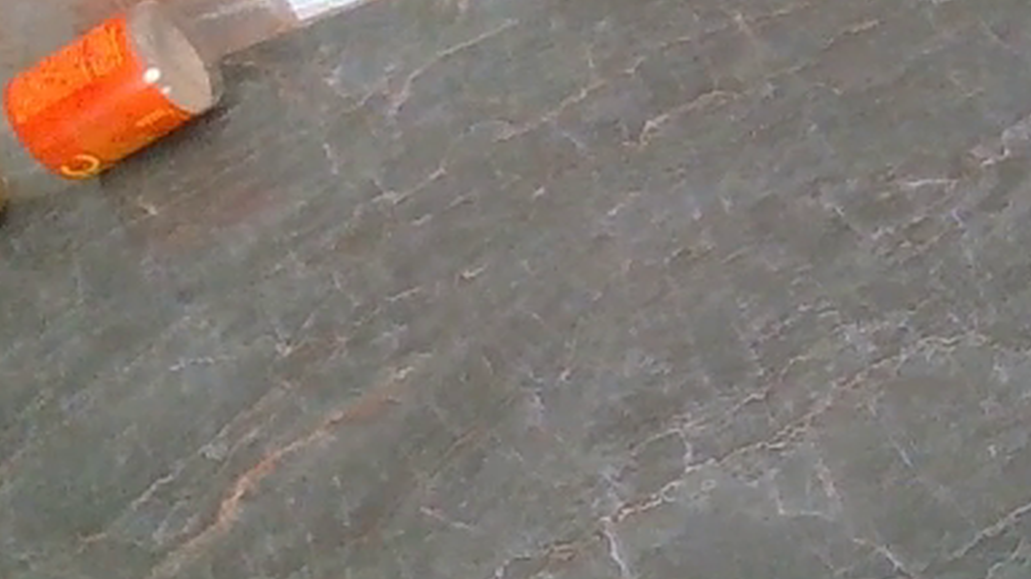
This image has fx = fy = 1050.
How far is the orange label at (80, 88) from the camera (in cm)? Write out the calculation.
Physical span ≈ 5.5 cm
Opposite edges: (59, 52), (121, 155)
Apparent span = √((121 − 59)² + (155 − 52)²) = 120 px
Depth = focal length × physical span / apparent span = 1050 × 5.5 / 120 = 48.1 cm
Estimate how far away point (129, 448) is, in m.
0.428
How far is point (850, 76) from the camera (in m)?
0.406
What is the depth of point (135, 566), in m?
0.394
